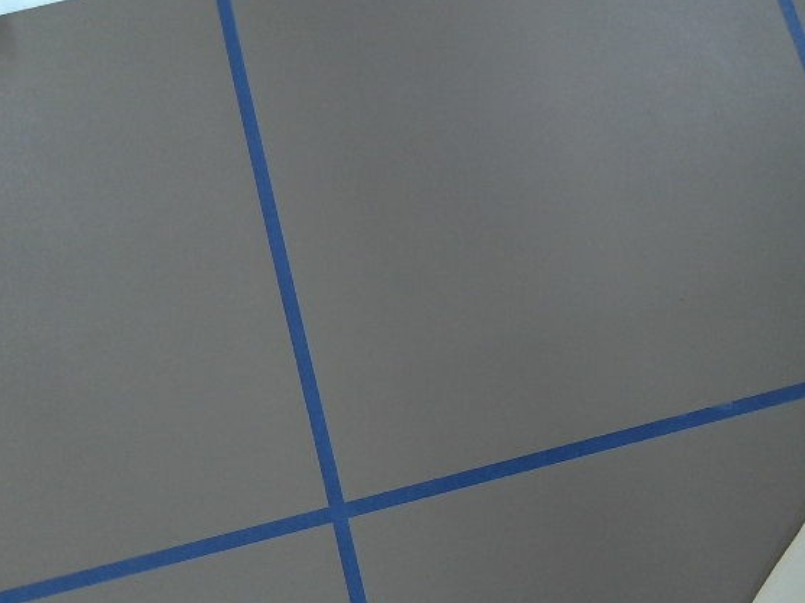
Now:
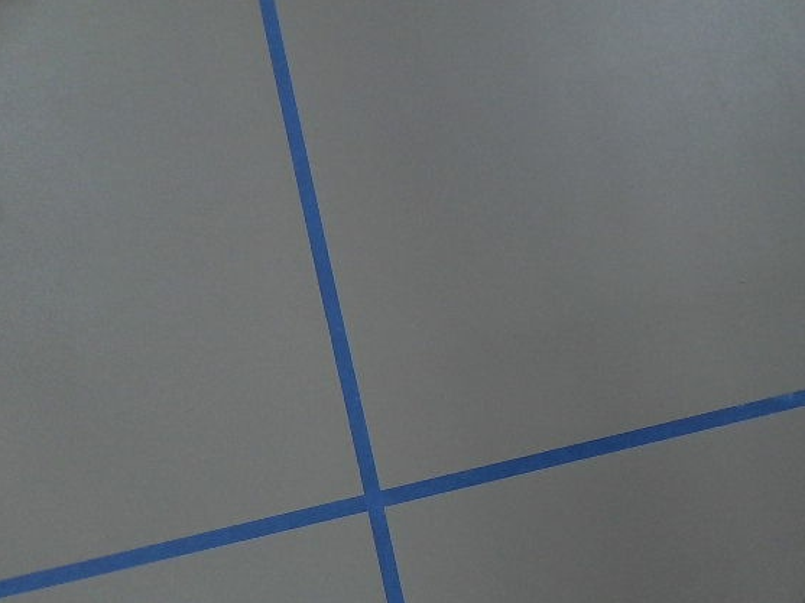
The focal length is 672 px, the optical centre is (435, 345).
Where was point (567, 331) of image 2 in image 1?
[517, 350]
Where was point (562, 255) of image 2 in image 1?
[511, 278]
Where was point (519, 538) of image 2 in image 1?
[475, 545]
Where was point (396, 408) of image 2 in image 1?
[358, 425]
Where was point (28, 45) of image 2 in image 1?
[13, 95]
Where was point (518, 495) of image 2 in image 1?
[473, 504]
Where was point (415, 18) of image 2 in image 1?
[371, 61]
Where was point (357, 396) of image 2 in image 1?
[321, 415]
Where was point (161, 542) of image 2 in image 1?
[140, 555]
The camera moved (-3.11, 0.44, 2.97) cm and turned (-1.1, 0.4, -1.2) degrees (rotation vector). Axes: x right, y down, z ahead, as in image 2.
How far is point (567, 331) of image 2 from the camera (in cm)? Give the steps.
Match in image 1: (517, 350)
Lens distortion: small
Without the rotation = (517, 350) rotated by (1.1, -0.4, 1.2) degrees = (512, 339)
Shift in x = 512 - 567 = -55 px
Pixels from centre = 512 - 435 = 77 px
Depth = (focal length * move right - pixels from centre * move ahead) / shift = (672 * (-3.11) - 77 * 2.97) / (-55) = (-2089.92 - 228.69) / (-55) = -2318.61 / (-55) = 42.2 cm
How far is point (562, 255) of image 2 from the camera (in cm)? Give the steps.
Match in image 1: (511, 278)
Lens distortion: small
Without the rotation = (511, 278) rotated by (1.1, -0.4, 1.2) degrees = (508, 267)
Shift in x = 508 - 562 = -54 px
Pixels from centre = 508 - 435 = 73 px
Depth = (focal length * move right - pixels from centre * move ahead) / shift = (672 * (-3.11) - 73 * 2.97) / (-54) = (-2089.92 - 216.81) / (-54) = -2306.73 / (-54) = 42.7 cm
